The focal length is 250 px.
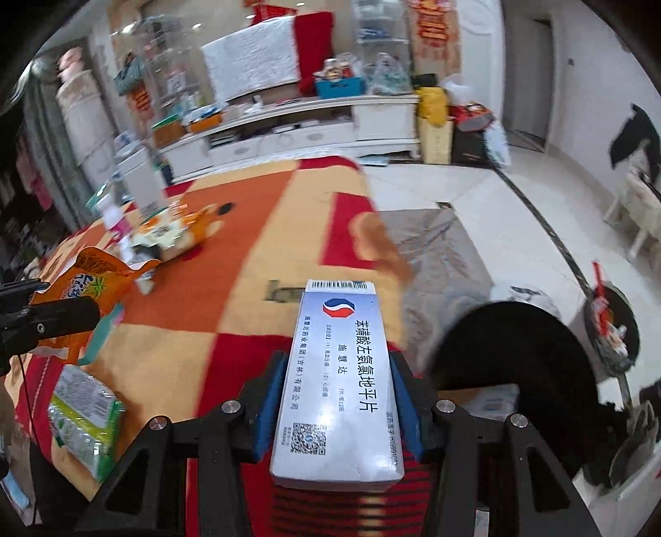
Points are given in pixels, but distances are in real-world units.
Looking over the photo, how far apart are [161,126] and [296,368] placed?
2.238 m

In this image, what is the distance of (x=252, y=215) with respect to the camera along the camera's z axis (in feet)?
1.097

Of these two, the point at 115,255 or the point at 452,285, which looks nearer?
the point at 115,255

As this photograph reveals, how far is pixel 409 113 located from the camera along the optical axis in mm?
1310

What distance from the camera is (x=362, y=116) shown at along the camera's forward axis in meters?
1.356

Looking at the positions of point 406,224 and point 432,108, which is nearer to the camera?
point 406,224

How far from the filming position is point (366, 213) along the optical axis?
0.309 m

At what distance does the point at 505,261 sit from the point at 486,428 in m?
1.061

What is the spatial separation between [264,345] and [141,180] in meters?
0.407

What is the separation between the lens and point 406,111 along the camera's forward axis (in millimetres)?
1300

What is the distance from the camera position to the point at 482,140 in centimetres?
132.3

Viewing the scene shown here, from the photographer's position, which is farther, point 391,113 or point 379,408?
point 391,113

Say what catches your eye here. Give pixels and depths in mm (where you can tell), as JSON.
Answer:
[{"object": "long white medicine box", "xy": [337, 384], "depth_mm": 92}, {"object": "black round trash bin", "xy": [611, 330]}]

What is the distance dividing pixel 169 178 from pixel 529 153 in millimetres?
3533

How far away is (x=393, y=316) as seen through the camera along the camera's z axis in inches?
8.46

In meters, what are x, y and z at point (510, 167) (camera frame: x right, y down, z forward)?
(1.418, -1.012, 1.488)

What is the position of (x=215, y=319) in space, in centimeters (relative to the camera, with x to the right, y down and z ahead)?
(-11.1, 2.4, 22.4)

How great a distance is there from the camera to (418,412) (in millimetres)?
71
